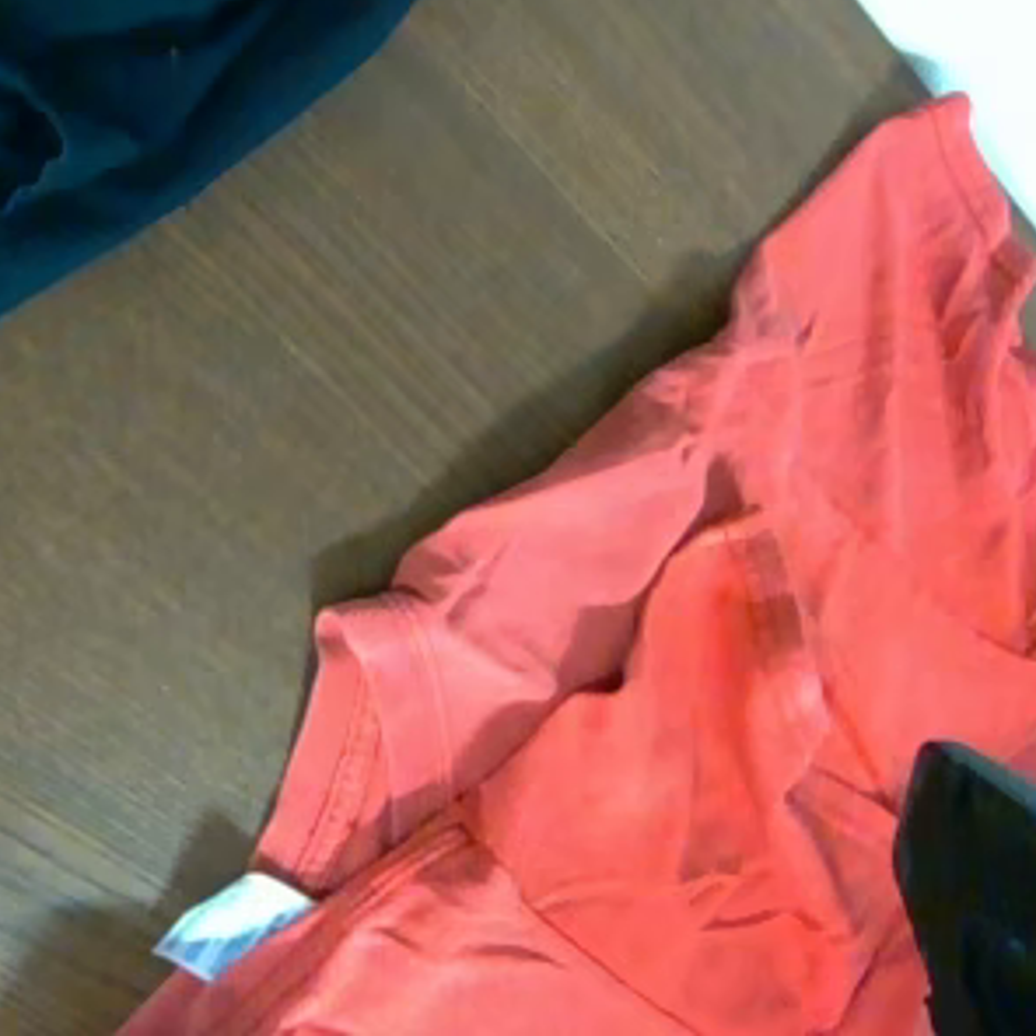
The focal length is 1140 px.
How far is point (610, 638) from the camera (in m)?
0.364
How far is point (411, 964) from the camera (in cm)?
33.1
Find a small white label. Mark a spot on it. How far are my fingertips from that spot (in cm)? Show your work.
Where the fingertips would meet: pixel (344, 810), depth ≈ 9.5 cm
Small white label: pixel (257, 908), depth ≈ 32.0 cm
Ahead = object depth − fingertip depth = 32.0 − 9.5 = 22.5 cm
Right of the fingertips ≈ -2.7 cm
Down from the fingertips ≈ 10.8 cm
Straight-line distance = √(ahead² + right² + down²) = √(22.5² + (-2.7)² + 10.8²) = 25.1 cm
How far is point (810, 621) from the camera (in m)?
0.400
